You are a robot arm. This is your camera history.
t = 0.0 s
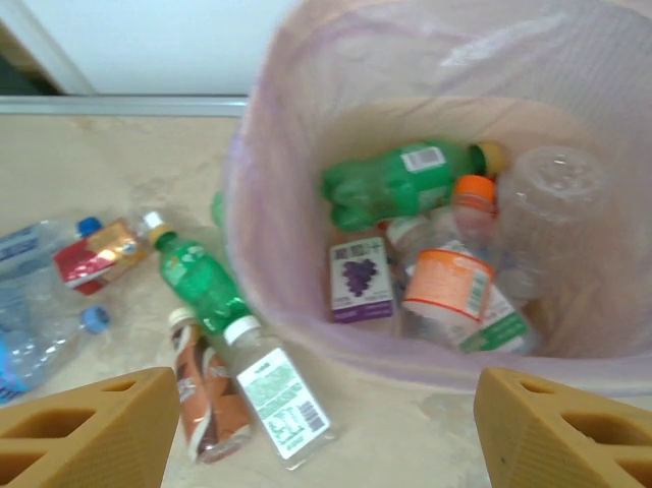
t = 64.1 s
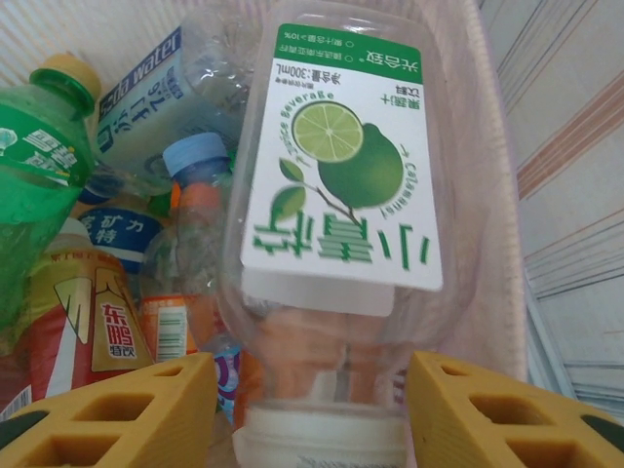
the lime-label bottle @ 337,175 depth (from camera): 10.5 centimeters
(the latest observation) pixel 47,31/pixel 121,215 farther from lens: pixel 121,215
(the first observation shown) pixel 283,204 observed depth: 23.8 centimeters
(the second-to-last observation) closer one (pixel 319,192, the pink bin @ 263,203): the pink bin @ 263,203
